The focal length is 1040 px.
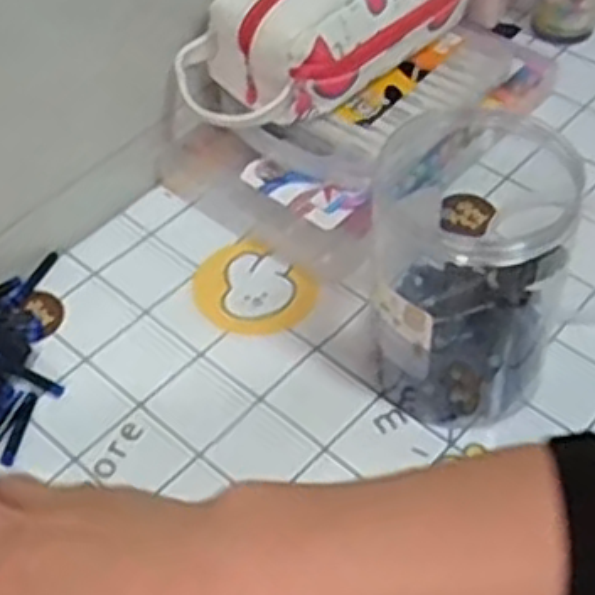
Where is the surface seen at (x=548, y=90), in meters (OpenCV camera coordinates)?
(0.186, -0.155, 0.778)

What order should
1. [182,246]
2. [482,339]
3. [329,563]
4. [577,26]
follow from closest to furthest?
[329,563], [482,339], [182,246], [577,26]

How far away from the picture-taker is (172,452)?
581mm

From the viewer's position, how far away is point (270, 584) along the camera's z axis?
368mm

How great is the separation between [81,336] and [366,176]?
0.209 m

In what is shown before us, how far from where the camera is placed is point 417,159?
684 mm

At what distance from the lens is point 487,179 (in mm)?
737

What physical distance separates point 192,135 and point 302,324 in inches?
6.51

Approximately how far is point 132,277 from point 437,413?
21.5 centimetres

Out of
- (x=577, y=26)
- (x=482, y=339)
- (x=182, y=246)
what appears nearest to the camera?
(x=482, y=339)

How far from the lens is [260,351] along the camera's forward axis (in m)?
0.623

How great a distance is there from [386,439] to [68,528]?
0.738 ft

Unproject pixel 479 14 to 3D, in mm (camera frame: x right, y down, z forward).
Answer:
(147, -231, 842)

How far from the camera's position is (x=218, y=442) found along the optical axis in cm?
58.3

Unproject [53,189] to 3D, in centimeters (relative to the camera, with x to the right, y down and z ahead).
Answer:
(-15.9, -7.0, 66.3)

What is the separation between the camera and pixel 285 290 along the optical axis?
655 mm

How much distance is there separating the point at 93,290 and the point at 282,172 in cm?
14.7

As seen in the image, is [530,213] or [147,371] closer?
[147,371]

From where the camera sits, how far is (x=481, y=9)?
0.840 meters

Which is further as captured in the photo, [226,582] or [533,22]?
[533,22]

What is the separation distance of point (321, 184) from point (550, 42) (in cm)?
27.7

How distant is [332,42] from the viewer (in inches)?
25.46

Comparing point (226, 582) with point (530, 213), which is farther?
point (530, 213)
